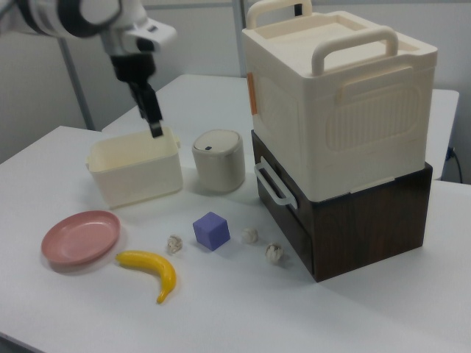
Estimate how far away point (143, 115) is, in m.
0.926
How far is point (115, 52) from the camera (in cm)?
76.0
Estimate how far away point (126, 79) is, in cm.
79.7
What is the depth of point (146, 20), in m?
0.766
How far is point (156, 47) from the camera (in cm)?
73.8
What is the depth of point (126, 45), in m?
0.748
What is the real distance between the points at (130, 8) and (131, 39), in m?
0.048
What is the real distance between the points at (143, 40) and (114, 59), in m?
0.077
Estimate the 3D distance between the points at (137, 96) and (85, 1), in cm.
21.4
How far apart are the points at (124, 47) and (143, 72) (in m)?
0.059
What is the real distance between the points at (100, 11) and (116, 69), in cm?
14.1
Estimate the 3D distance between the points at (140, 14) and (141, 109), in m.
0.168
